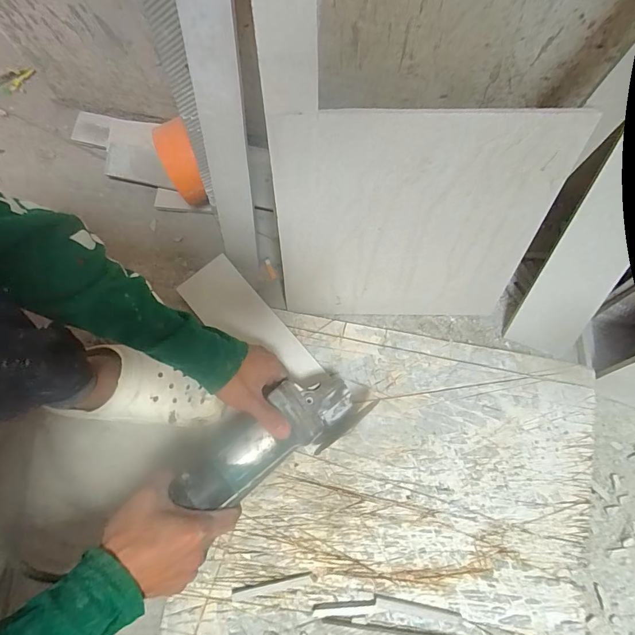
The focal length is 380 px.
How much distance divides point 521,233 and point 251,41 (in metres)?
0.384

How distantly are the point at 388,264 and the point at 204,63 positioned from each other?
0.288m

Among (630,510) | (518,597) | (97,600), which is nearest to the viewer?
(97,600)

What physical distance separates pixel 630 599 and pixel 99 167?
3.167ft

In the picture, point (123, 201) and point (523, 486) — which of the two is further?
point (123, 201)

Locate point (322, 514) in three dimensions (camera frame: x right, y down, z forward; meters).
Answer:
(0.006, 0.249, 0.481)

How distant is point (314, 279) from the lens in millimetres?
509

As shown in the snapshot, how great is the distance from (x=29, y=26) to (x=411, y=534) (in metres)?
0.804

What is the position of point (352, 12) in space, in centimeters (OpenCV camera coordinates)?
(3.6, -31.1, 38.9)

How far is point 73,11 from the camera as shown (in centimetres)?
45.0

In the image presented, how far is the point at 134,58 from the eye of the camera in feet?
1.643

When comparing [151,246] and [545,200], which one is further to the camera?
[151,246]

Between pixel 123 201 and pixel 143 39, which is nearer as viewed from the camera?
pixel 143 39

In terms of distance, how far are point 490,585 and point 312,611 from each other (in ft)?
0.699

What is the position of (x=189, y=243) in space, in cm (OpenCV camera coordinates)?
(-19.9, -11.5, 59.4)

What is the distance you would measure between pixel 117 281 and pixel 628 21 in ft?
1.739

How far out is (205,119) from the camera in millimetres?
383

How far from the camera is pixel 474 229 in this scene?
44.1 centimetres

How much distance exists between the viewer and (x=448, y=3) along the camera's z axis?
366 mm

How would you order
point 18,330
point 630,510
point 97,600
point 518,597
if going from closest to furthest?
1. point 18,330
2. point 97,600
3. point 518,597
4. point 630,510

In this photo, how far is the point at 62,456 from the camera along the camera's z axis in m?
0.534

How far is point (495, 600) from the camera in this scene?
0.451 metres

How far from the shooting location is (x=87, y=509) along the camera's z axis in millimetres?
521
